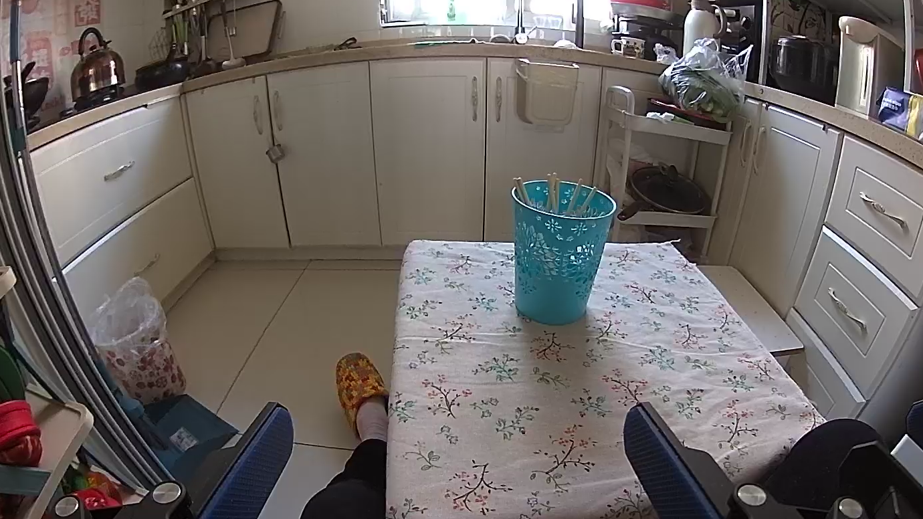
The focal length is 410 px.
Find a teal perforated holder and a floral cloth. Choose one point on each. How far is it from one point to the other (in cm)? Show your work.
Teal perforated holder: pixel (563, 251), depth ≈ 46.5 cm
Floral cloth: pixel (566, 419), depth ≈ 39.4 cm
Difference across the image ≈ 17.6 cm
Depth difference = 46.5 - 39.4 = 7.1 cm
Straight-line distance = √(difference across the image² + depth difference²) = √(17.6² + 7.1²) = 19.0 cm
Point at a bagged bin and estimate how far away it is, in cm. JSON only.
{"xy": [135, 342], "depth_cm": 76.6}
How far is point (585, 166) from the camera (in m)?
1.289
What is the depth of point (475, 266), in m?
0.653
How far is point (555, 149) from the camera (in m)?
1.264
